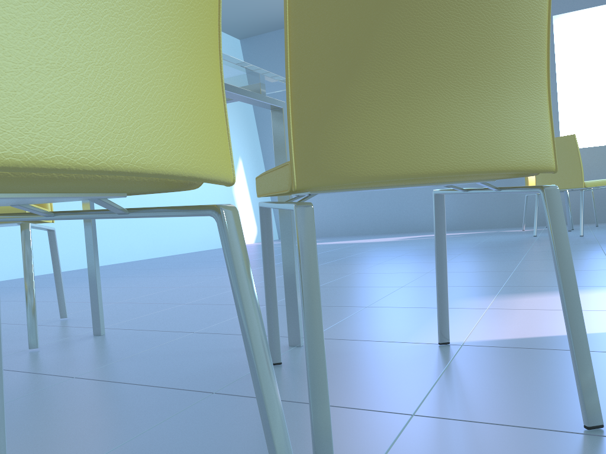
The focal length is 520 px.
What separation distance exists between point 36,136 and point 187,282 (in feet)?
7.87

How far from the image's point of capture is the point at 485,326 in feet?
4.09

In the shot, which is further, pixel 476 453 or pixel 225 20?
pixel 225 20

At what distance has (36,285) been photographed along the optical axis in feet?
9.81

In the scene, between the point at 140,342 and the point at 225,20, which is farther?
the point at 225,20

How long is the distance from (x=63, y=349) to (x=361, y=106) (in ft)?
3.52

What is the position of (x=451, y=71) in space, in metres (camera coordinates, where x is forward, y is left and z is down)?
(0.66, -0.19, -0.19)

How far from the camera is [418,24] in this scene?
25.1 inches

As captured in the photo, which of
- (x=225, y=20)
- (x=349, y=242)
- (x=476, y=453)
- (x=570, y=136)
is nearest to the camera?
(x=476, y=453)

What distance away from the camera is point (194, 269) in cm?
328

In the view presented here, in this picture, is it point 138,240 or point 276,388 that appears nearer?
point 276,388

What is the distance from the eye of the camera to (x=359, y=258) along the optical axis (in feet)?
10.5

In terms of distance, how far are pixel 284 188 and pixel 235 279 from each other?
298 mm

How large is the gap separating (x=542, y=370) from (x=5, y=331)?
1543mm

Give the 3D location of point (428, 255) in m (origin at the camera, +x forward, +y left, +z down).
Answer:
(3.07, -0.74, 0.16)

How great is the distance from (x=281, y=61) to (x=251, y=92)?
18.0 feet

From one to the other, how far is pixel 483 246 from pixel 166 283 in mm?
2006

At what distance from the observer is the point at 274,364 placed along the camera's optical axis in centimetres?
105

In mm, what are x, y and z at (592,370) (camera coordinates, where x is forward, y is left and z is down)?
(673, -372, 184)

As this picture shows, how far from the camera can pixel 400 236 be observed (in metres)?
5.19

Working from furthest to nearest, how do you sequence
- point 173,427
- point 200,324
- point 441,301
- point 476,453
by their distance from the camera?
point 200,324
point 441,301
point 173,427
point 476,453

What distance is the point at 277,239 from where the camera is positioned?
20.9ft

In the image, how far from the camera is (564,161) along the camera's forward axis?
3.66 meters
